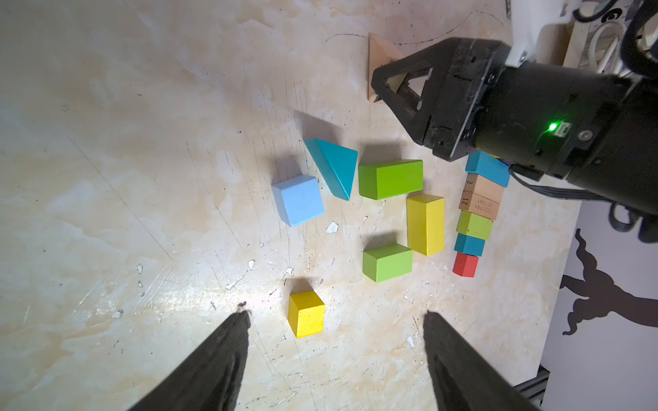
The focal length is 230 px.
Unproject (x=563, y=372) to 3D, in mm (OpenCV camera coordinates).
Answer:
(593, 420, 584)

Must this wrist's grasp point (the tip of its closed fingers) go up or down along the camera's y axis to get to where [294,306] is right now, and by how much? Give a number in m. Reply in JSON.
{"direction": "down", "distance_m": 0.041}

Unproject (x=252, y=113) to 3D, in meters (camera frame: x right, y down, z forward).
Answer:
(-0.062, -0.061, 0.180)

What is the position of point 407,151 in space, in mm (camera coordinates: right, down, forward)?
(88, -49, 264)

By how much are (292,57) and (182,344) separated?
0.231m

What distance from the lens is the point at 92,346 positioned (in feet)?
0.501

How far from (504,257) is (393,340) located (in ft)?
0.863

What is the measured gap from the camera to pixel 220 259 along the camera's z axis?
0.183 metres

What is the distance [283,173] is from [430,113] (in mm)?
124

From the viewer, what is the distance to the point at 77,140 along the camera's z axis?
0.447 ft

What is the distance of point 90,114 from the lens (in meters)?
0.138

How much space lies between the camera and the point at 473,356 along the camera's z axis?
0.228 feet

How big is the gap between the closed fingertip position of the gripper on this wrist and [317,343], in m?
0.172

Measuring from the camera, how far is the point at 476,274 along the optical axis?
37.0 centimetres

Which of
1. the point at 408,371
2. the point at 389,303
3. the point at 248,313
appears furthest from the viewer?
the point at 408,371

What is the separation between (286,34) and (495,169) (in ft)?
1.043

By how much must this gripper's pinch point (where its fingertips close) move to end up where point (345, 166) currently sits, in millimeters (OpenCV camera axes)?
(12, -75, 97)

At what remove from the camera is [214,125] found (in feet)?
0.554

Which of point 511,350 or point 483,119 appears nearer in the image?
point 483,119

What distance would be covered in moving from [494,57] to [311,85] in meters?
0.131

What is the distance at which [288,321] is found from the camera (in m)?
0.216

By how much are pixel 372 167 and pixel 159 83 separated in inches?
6.70

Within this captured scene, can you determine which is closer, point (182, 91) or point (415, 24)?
point (182, 91)

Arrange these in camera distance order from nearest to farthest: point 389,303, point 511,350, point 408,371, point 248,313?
point 248,313, point 389,303, point 408,371, point 511,350

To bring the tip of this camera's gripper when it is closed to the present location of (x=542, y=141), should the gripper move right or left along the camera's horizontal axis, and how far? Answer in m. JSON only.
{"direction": "right", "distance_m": 0.123}

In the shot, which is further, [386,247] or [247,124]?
[386,247]

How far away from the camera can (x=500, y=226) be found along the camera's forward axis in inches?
15.18
